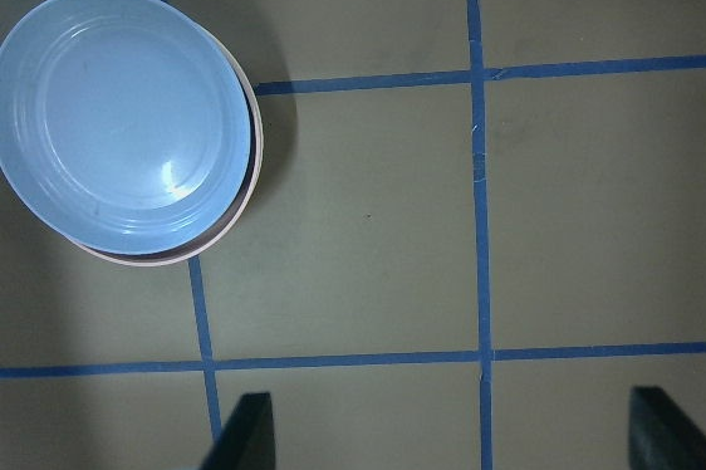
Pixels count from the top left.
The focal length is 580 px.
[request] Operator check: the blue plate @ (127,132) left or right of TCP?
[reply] left
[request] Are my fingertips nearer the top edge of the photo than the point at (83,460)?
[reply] yes
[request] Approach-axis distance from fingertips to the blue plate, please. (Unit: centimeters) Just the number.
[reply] 31.6
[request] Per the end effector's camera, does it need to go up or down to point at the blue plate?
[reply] up
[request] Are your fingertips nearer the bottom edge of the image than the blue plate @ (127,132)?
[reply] yes
